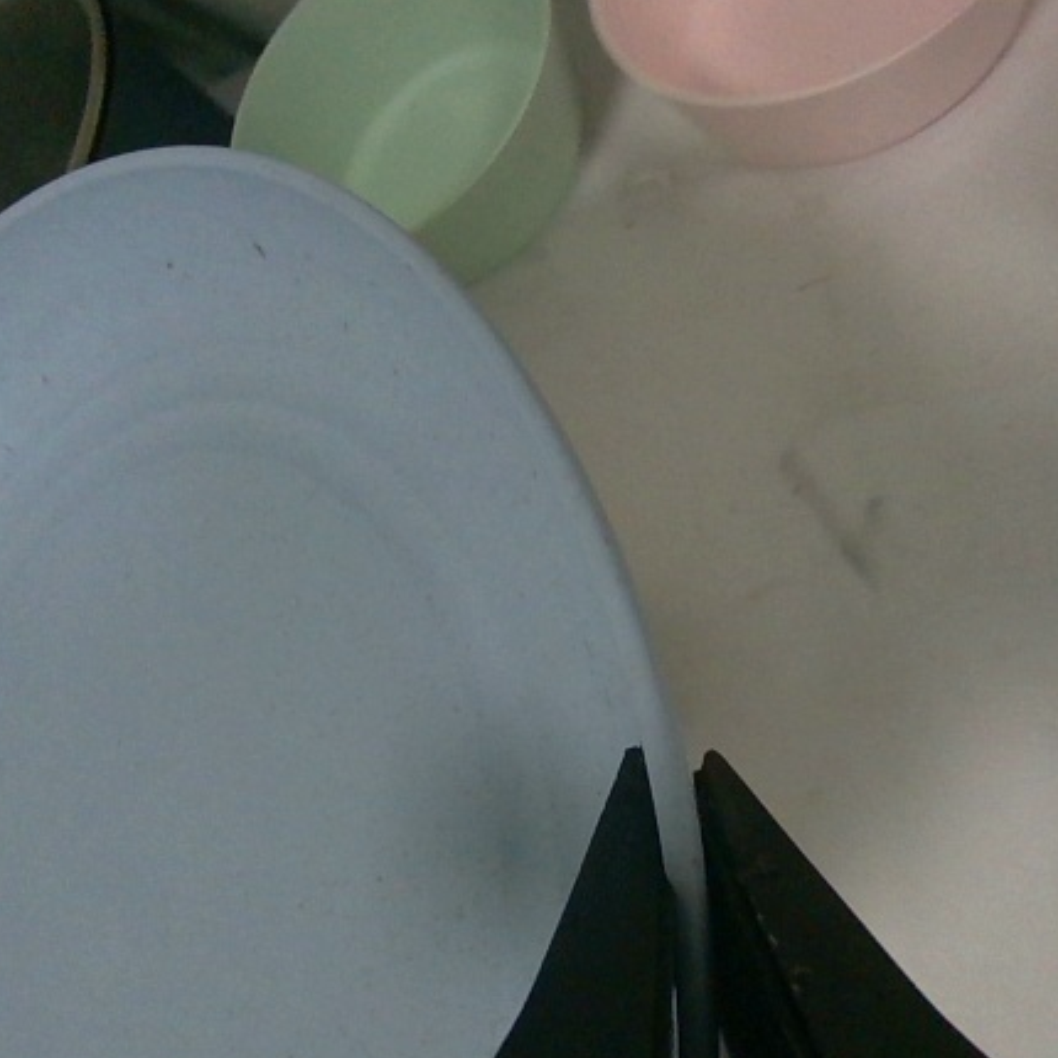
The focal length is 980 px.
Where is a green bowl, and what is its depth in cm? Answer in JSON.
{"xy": [417, 97], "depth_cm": 34.6}
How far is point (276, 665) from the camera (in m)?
0.142
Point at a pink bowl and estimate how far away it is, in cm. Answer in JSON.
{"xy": [810, 33], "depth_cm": 28.5}
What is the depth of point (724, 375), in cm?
27.6
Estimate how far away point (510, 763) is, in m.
0.121
